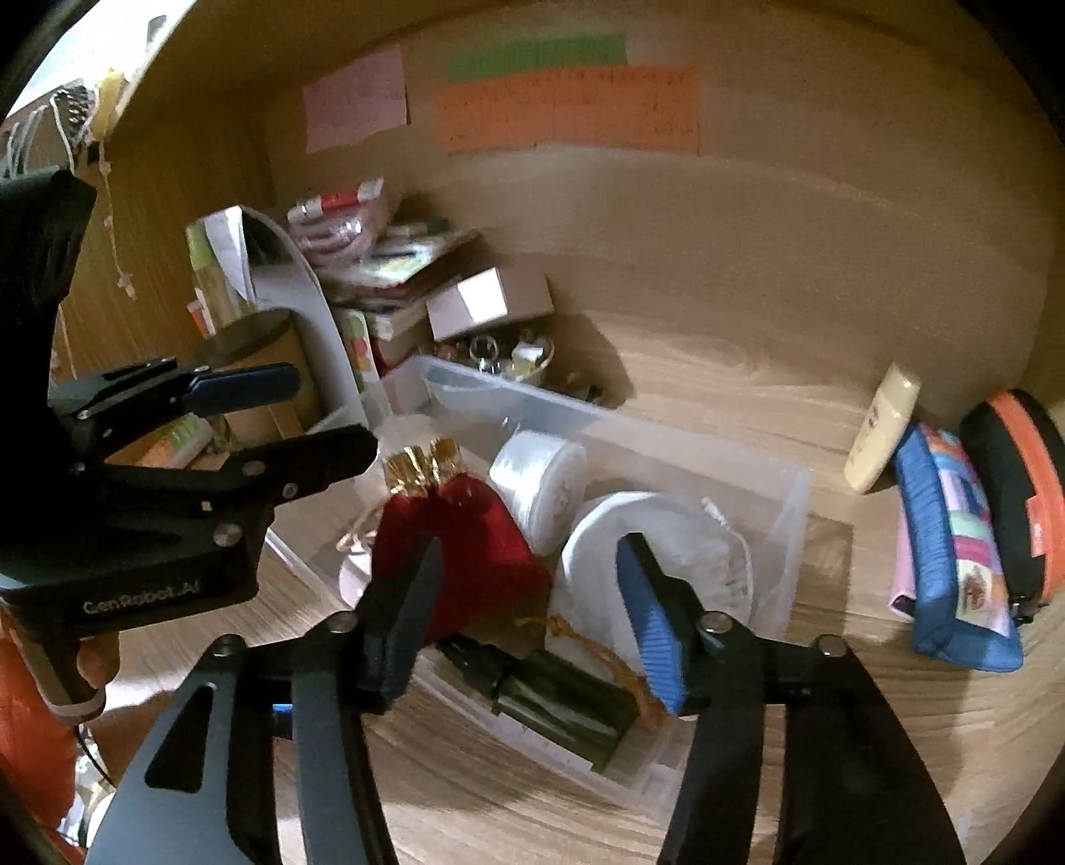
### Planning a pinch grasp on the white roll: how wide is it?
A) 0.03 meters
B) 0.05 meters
B)

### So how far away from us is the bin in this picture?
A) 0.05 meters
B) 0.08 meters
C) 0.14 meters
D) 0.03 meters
C)

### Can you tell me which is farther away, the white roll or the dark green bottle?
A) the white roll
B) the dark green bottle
A)

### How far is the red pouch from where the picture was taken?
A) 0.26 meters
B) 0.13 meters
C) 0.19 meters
C)

